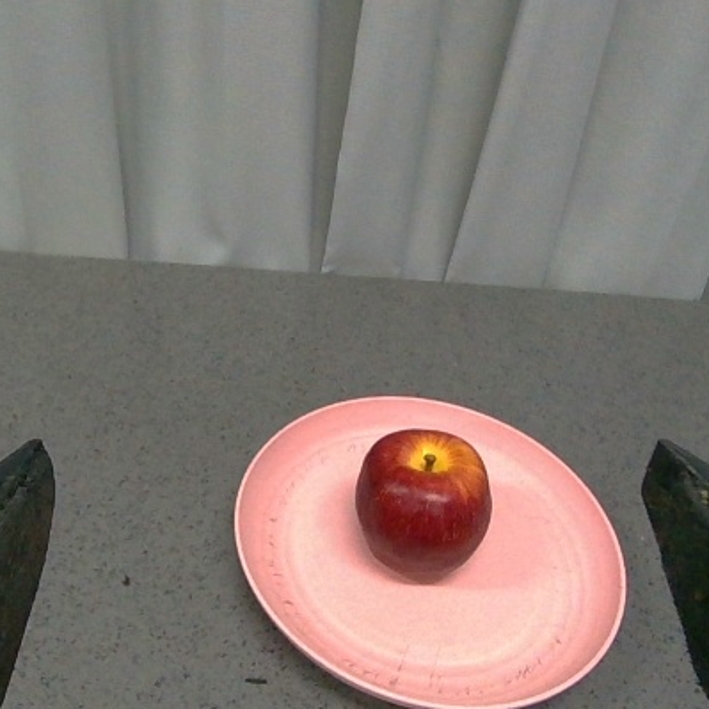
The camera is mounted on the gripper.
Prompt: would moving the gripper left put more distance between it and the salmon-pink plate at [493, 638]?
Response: yes

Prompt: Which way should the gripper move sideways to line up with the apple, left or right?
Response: right

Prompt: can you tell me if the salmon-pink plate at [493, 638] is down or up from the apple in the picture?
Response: down

